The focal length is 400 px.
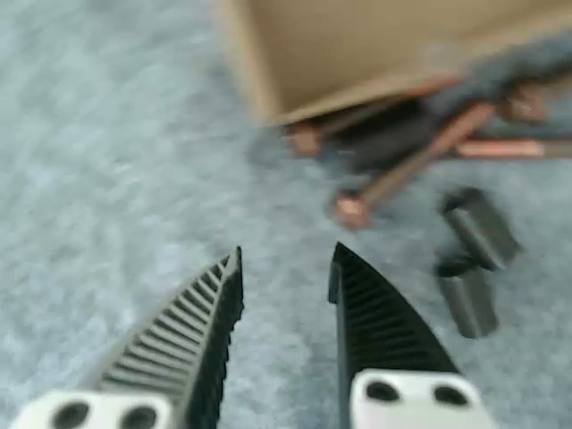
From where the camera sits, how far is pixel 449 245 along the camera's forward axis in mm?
184

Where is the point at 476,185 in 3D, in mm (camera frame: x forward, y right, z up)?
(176, 83, 13)

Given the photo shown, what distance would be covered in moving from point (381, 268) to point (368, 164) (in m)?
0.05

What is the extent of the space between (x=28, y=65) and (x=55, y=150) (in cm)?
3.5

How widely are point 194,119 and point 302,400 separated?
0.15 metres

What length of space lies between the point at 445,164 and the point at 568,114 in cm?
5.4

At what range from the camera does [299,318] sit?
0.637 feet

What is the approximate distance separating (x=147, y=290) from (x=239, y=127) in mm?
88

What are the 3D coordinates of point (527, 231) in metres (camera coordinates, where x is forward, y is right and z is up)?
(0.182, 0.109, -0.008)

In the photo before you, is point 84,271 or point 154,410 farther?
point 84,271

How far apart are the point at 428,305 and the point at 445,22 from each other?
123 mm

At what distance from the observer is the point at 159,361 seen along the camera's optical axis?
0.272 feet

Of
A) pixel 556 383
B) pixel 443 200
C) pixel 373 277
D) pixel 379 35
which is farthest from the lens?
pixel 556 383

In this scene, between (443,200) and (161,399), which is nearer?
(161,399)

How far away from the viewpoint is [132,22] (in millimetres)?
157

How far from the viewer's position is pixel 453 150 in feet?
0.56

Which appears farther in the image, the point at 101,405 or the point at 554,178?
the point at 554,178

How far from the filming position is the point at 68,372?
0.20m

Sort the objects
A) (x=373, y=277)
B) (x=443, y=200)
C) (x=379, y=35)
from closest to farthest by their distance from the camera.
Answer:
1. (x=373, y=277)
2. (x=379, y=35)
3. (x=443, y=200)

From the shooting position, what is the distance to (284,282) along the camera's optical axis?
189 mm

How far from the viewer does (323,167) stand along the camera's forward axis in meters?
0.17

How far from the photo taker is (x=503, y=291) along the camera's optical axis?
0.19 meters

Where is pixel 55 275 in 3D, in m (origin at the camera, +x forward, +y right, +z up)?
(0.188, -0.106, -0.028)
